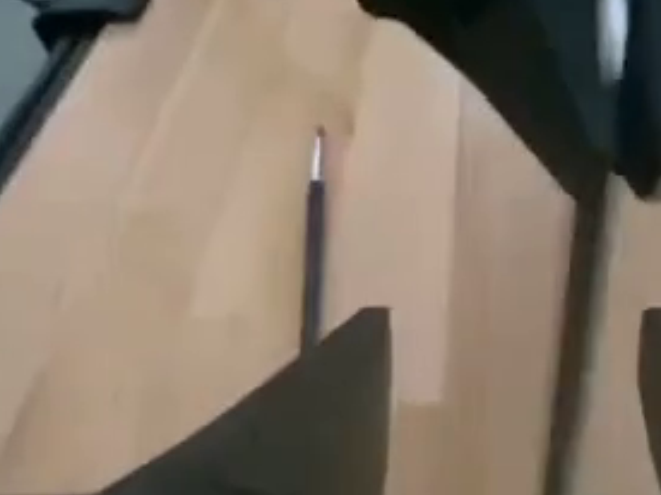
dist the spot at pixel (650, 80) to the spot at pixel (123, 291) (mm)?
Around 233 mm.
How far is the spot at pixel (224, 373) from where the picture was taken (mm)?
Around 266 mm.
What is the range offset of the spot at pixel (44, 85) behind the spot at pixel (78, 253) (mm)?
Around 88 mm.
Is the spot at pixel (205, 224) or is the spot at pixel (650, 80) the farther one from the camera?
The spot at pixel (205, 224).
